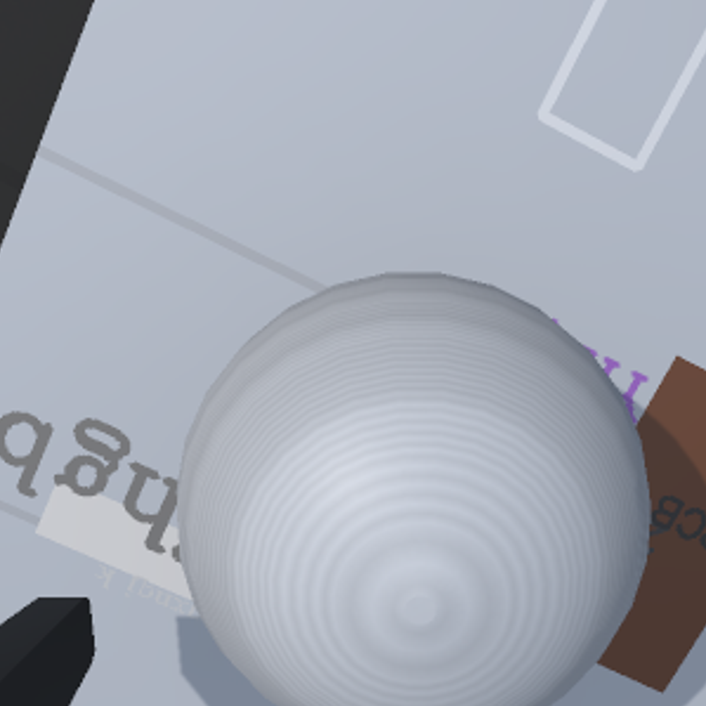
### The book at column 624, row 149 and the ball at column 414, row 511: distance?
7.2 cm.

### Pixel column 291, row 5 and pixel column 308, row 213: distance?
2.8 cm.

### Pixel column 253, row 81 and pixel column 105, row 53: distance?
2.0 cm.

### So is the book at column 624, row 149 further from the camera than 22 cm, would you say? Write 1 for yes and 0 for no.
0

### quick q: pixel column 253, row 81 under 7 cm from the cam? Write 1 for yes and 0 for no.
0

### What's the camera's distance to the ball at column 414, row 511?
8.2 cm.

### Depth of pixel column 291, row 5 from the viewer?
12.8 cm.

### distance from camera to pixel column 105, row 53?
13.0 cm.

